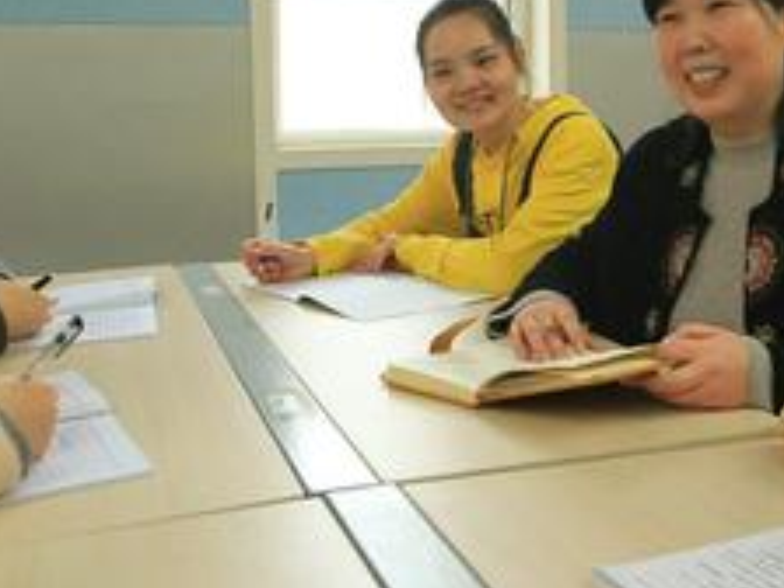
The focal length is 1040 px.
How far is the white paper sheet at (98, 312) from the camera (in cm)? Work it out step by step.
Edges: (39, 332), (159, 327)
Physical size ≈ 21.8 cm
Size in pixels = √((159 − 39)² + (332 − 327)²) = 120 px
Depth = focal length × physical size ÷ size in pixels = 1040 × 21.8 ÷ 120 = 188.9 cm
